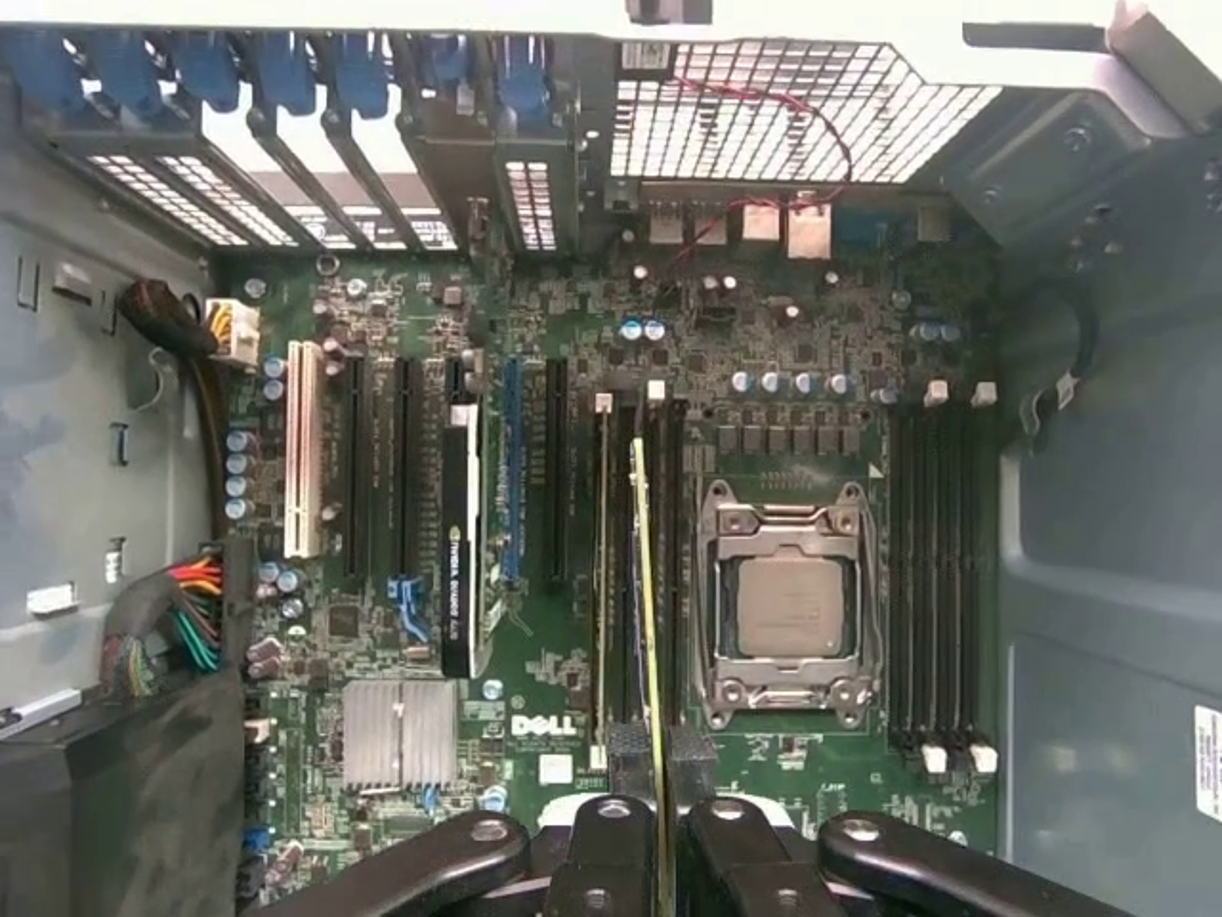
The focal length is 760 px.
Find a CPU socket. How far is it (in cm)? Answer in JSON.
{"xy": [787, 616], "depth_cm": 30.8}
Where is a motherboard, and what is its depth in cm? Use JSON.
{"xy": [451, 434], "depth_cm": 24.5}
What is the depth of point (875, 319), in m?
0.320
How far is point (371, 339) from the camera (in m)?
0.313
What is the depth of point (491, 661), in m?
0.312
